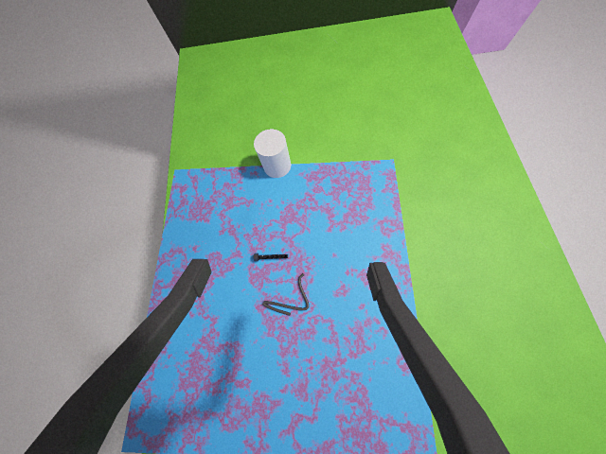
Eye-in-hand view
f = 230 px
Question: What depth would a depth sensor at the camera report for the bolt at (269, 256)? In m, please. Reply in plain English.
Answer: Looks like 0.373 meters.

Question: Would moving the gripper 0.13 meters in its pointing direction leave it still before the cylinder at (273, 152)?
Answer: Yes

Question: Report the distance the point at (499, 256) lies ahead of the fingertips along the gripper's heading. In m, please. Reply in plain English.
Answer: That'd be 0.161 meters.

